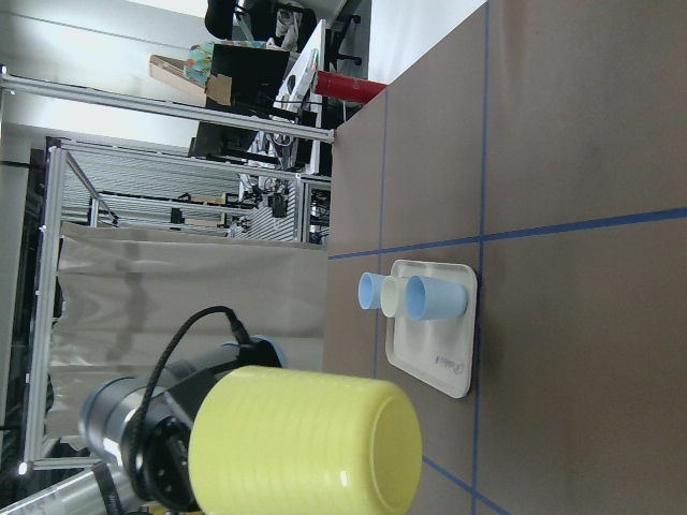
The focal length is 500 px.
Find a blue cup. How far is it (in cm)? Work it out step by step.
Location: (433, 299)
Opposite edges: (406, 298), (467, 298)
Span in pixels = 467 - 406 = 61 px
Actual span ≈ 10.1 cm
Distance = focal length · actual span / span in pixels = 500 · 10.1 / 61 = 82.8 cm
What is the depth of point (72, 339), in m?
1.817
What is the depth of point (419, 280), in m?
0.818
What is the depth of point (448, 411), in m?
0.849
